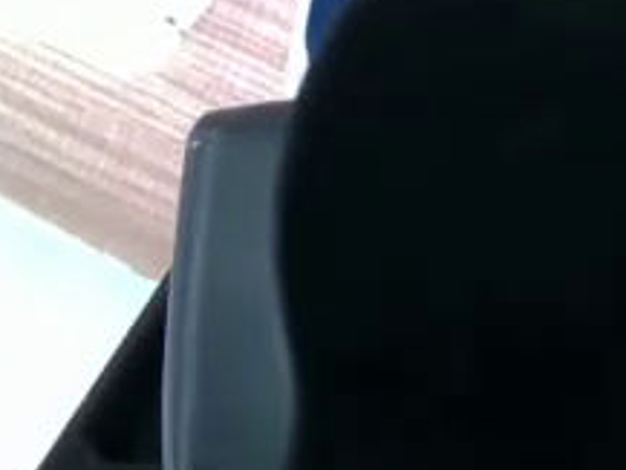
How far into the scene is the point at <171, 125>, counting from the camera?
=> Approx. 333mm
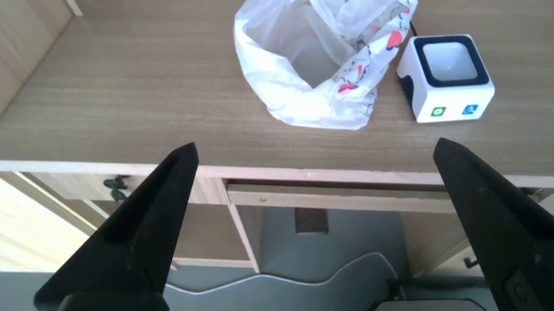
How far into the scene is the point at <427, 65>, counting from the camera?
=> Approx. 411mm
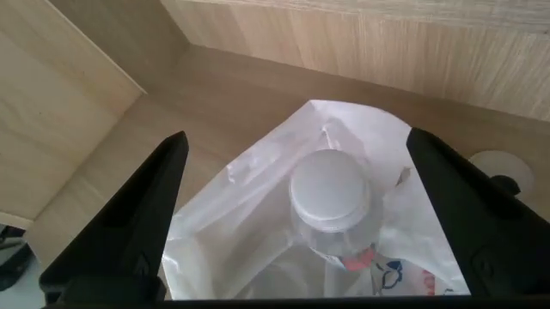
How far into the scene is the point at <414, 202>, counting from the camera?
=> Approx. 253mm
